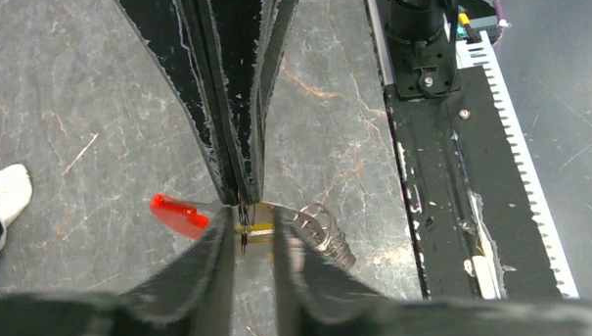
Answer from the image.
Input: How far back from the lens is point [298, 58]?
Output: About 54.7 cm
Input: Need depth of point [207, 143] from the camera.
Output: About 11.6 cm
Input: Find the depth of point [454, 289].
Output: About 41.3 cm
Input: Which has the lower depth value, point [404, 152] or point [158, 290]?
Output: Point [158, 290]
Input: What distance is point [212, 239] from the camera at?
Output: About 11.0 cm
